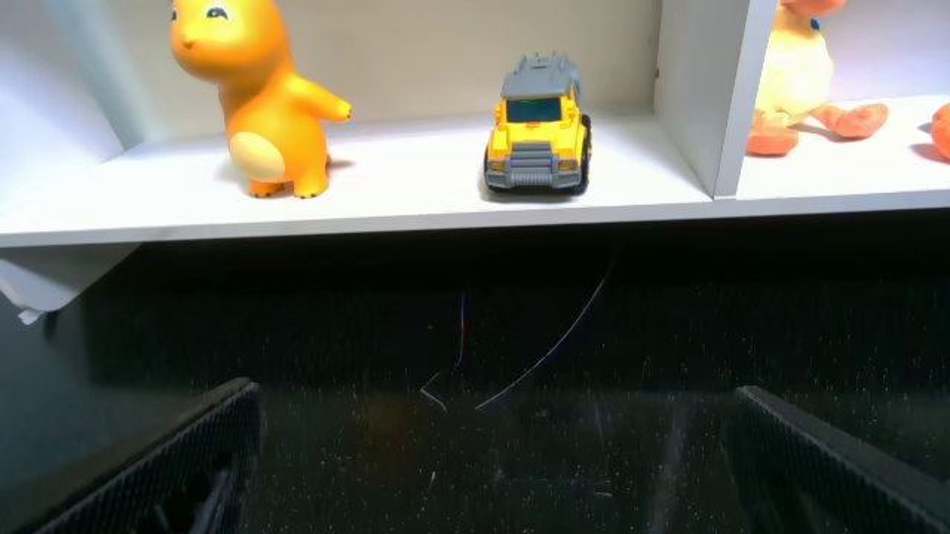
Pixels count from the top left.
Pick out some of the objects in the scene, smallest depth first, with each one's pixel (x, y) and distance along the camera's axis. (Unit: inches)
yellow toy truck: [541, 137], 11.4 in
yellow plush duck: [797, 71], 11.9 in
orange dinosaur figurine: [275, 134], 12.6 in

